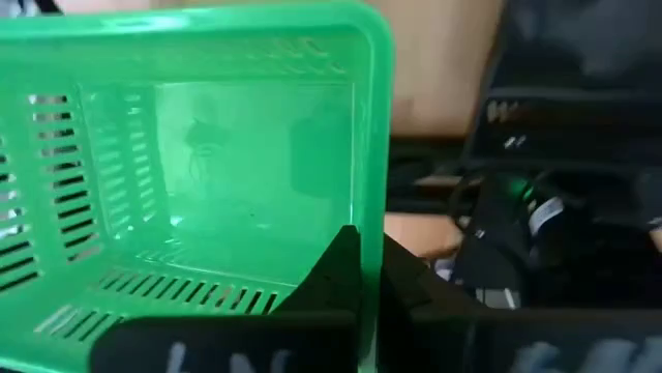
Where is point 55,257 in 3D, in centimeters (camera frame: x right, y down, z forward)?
(-15.3, 3.9, 18.4)

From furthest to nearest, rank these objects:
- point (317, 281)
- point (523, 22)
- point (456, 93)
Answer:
point (456, 93) > point (523, 22) > point (317, 281)

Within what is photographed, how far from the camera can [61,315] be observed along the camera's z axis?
168 mm

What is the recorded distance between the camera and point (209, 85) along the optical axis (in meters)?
0.20

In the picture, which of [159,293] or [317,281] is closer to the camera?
[317,281]

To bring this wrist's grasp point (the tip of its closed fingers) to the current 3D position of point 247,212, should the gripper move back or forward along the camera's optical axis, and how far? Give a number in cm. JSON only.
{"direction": "forward", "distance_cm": 10.8}

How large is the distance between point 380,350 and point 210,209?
0.563ft

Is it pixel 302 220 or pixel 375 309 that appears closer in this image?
pixel 375 309

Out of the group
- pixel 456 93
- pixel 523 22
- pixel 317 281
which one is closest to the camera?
pixel 317 281

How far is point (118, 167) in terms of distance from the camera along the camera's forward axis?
0.21 m

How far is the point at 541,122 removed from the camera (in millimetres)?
211

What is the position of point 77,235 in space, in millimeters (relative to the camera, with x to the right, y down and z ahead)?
(-149, 28, 194)

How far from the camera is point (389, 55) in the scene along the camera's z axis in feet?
0.21

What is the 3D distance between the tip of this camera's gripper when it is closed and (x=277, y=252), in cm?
12.0

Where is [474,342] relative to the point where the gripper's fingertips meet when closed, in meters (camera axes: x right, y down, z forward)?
(0.006, 0.000, -0.070)

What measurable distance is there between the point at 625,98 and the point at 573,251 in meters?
0.09

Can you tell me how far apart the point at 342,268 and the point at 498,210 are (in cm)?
23.0

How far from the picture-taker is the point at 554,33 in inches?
7.08

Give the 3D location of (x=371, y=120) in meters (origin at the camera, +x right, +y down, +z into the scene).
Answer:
(0.008, -0.013, 0.067)

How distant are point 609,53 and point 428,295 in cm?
19.8

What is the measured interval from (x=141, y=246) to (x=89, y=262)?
0.03 metres

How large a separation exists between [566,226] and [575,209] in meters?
0.01

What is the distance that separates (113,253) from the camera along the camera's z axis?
0.21 m

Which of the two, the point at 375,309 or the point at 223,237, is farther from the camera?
the point at 223,237

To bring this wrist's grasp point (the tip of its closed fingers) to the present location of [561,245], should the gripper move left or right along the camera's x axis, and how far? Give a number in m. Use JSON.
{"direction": "right", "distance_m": 0.133}

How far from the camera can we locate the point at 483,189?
25.9cm

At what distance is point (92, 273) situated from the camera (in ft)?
0.65
